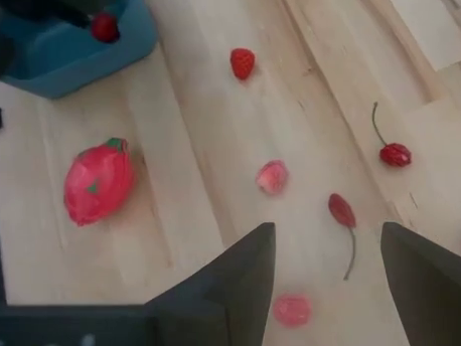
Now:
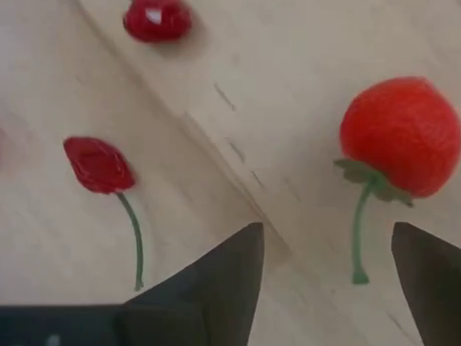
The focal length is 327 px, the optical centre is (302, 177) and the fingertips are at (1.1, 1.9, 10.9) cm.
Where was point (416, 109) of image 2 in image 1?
out of view
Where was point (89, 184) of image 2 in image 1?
[337, 219]
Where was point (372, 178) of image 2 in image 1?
out of view
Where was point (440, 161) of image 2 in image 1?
out of view
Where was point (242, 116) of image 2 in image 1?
[420, 212]
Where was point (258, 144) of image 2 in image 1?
[425, 226]
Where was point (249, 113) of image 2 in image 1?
[424, 212]
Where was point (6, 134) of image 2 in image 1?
[293, 179]
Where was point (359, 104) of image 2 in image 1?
out of view
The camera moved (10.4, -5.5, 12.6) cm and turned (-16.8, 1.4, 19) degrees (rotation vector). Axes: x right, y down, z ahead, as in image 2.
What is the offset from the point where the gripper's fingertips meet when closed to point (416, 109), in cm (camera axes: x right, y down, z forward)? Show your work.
In image 1: out of view, so can't triangulate
Depth ~ 9.3 cm
Right of the camera = (x - centre x) * depth / focal length = (416 - 302) * 9.3 / 327 = 3.2 cm
Down from the camera = (y - centre y) * depth / focal length = (109 - 177) * 9.3 / 327 = -1.9 cm
Offset = (right, down, depth) - fingertips = (3.2, -1.9, 9.3) - (1.1, 1.9, 10.9) = (2.1, -3.8, -1.6) cm
Would the fingertips close on that exact spot? no
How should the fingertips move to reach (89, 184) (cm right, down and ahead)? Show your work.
In image 1: (337, 219)
Lens distortion: small
Corrected for the turn = (337, 219) rotated by (16.8, -1.4, -19) degrees = (325, 112)
Parallax in x = 325 - 89 = 236 px
Pixels from centre = 325 - 302 = 23 px
Depth = (focal length * move right - pixels from centre * move ahead) / parallax = (327 * 10.4 - 23 * 12.6) / 236 = (3400.8 - 289.8) / 236 = 3111 / 236 = 13.2 cm
Right of the camera = (x - centre x) * depth / focal length = (89 - 302) * 13.2 / 327 = -8.6 cm
Down from the camera = (y - centre y) * depth / focal length = (184 - 177) * 13.2 / 327 = 0.3 cm
Offset = (right, down, depth) - fingertips = (-8.6, 0.3, 13.2) - (1.1, 1.9, 10.9) = (-9.7, -1.6, 2.3) cm
Would the fingertips close on that exact spot? no
